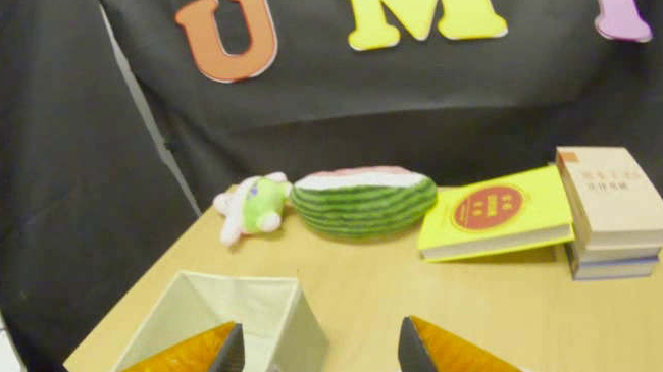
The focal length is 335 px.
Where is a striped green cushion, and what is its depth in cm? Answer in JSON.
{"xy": [364, 202], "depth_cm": 59.3}
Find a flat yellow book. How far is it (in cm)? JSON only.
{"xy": [497, 212], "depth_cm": 51.1}
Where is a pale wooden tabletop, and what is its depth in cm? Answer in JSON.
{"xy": [578, 324], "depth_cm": 35.5}
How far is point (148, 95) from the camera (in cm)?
106.0
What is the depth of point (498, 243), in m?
0.478
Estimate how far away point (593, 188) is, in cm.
42.8
